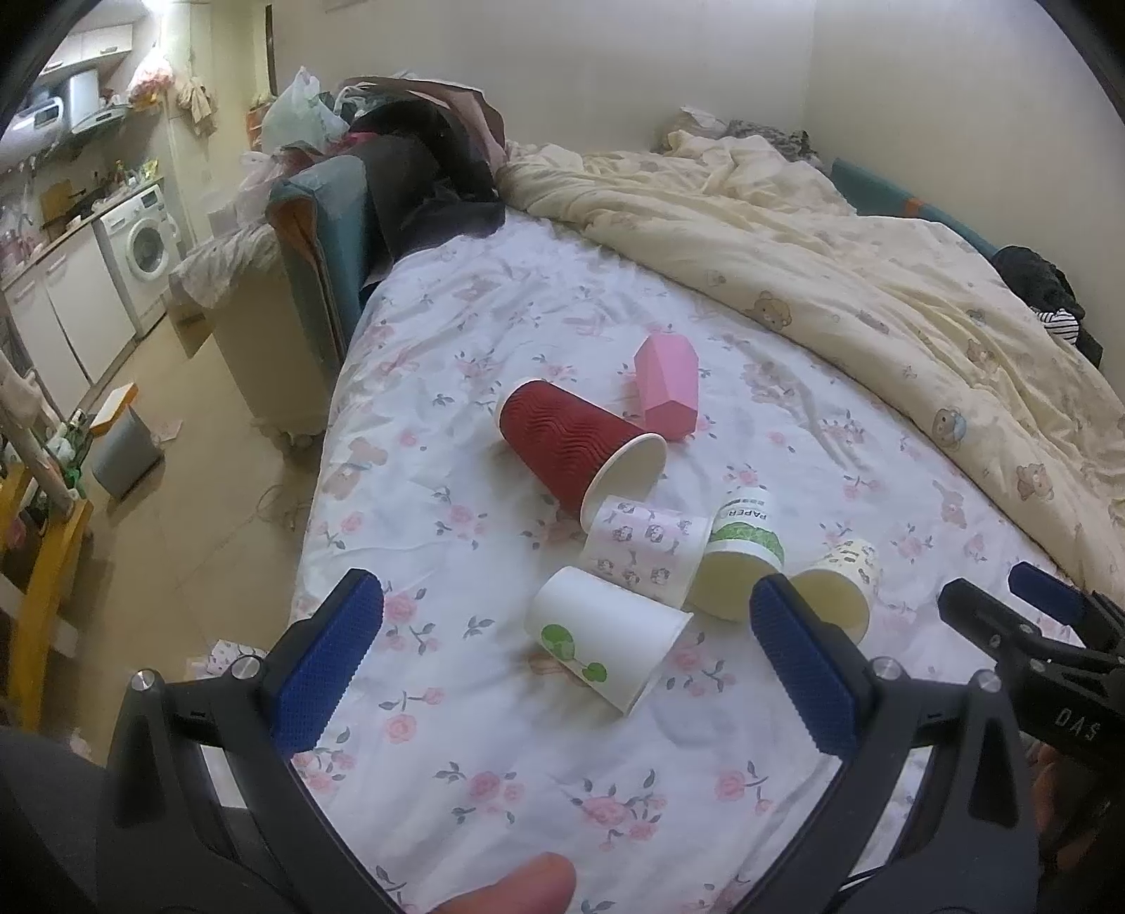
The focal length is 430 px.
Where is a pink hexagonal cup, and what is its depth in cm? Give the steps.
Location: (666, 360)
Endpoints: (638, 386), (698, 386)
Apparent size = 698 - 638 = 60 px
Actual size ~ 5.7 cm
Distance from the camera = focal length * actual size / apparent size = 430 * 5.7 / 60 = 40.9 cm
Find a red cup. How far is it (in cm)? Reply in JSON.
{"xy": [588, 455], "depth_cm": 28.3}
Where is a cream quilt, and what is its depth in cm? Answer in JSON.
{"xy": [892, 299], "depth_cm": 52.9}
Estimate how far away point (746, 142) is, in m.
1.024
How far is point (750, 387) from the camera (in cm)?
46.6
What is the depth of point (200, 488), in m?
0.880
